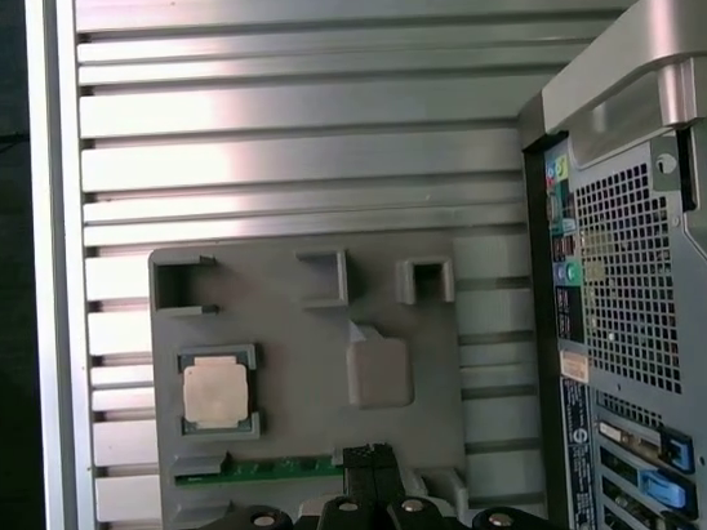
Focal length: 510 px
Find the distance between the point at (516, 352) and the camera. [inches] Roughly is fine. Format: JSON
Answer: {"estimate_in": 15}
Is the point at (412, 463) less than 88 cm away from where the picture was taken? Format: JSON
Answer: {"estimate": true}
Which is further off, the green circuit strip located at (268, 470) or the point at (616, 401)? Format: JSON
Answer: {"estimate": "green circuit strip located at (268, 470)"}
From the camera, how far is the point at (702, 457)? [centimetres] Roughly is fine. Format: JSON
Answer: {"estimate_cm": 22}
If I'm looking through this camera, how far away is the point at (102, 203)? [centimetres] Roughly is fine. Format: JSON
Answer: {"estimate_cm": 37}
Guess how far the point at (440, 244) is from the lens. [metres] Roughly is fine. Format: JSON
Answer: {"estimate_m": 0.38}
